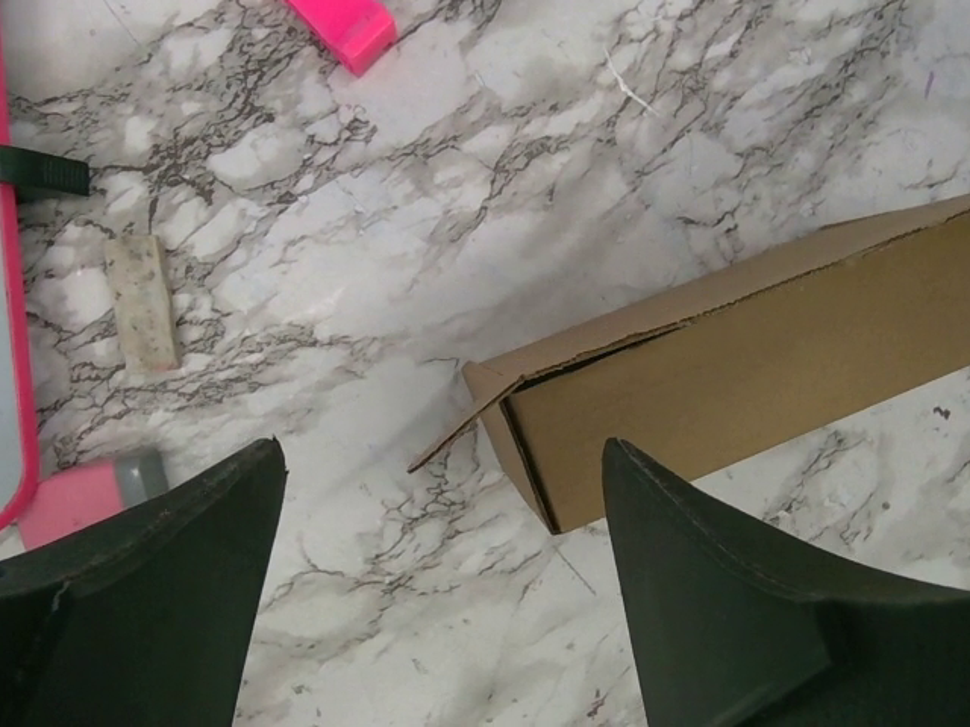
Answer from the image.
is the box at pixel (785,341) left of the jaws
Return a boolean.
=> False
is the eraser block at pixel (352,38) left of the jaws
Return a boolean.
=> True
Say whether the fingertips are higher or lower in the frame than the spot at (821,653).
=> The fingertips are higher in the frame.
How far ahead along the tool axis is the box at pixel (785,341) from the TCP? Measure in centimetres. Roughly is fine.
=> Roughly 6 centimetres ahead of the tips.
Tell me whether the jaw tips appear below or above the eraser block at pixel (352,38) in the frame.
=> In the frame, the jaw tips are below the eraser block at pixel (352,38).
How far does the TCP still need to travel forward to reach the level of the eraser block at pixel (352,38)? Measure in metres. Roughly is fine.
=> Around 0.19 metres to go.
